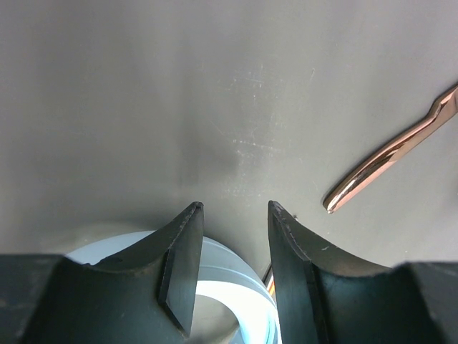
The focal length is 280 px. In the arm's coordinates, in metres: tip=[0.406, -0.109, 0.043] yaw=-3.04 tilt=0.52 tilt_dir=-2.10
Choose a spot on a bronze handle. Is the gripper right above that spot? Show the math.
Bronze handle: at (444, 107)
Spot straight below the gripper: (222, 188)
Gap right in the picture: about 0.155 m
Gap up in the picture: about 0.038 m
Picture right, in the arm's axes = (cos(yaw), sin(yaw)) = (cos(-3.04), sin(-3.04)) = (-0.995, -0.101)
Picture up, in the arm's axes = (-sin(yaw), cos(yaw)) = (0.101, -0.995)
Move = gap right * picture right + gap up * picture up = 0.155 * (-0.995, -0.101) + 0.038 * (0.101, -0.995) = (-0.150, -0.053) m
Target = tip + move = (0.406, -0.109) + (-0.150, -0.053) = (0.256, -0.162) m
Length of the move = sqrt((-0.150)^2 + (-0.053)^2) = 0.159 m
Lined up (within 0.02 m)? 0.159 >= 0.02, so no
